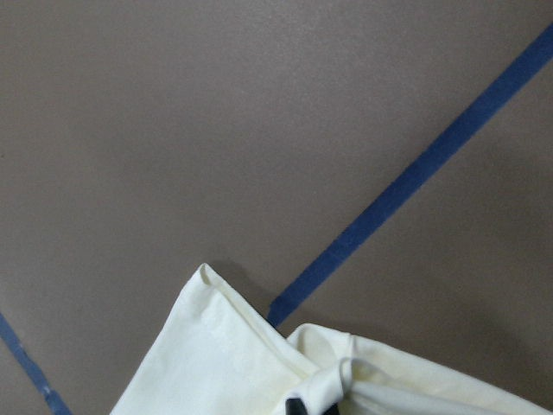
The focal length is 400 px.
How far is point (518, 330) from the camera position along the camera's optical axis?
16.1cm

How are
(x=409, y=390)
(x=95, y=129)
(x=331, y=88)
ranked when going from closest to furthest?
1. (x=409, y=390)
2. (x=331, y=88)
3. (x=95, y=129)

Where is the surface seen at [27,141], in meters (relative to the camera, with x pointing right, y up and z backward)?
(-0.154, 0.040, -0.244)

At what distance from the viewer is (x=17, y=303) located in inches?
9.56

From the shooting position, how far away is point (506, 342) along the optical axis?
16.2cm

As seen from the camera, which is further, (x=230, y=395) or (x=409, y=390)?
(x=230, y=395)

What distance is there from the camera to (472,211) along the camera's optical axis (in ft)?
0.551

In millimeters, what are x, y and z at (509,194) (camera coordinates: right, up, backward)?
(95, 5, -164)

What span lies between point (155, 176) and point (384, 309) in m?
0.135

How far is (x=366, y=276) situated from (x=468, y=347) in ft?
0.164

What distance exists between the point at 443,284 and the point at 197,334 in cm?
11.9

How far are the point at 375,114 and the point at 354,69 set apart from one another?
2.4cm

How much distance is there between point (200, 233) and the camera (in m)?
0.207

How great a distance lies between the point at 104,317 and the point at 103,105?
12.0 centimetres

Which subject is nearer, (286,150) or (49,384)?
(286,150)

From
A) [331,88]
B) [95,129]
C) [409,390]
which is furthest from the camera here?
[95,129]

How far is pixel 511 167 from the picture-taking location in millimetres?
164

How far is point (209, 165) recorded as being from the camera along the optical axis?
207mm

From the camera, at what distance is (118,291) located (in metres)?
0.221

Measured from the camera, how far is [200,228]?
0.680ft

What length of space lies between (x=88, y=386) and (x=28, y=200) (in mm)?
116

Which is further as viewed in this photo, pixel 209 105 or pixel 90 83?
pixel 90 83

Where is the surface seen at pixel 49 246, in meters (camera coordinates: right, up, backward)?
(-0.135, -0.024, -0.237)
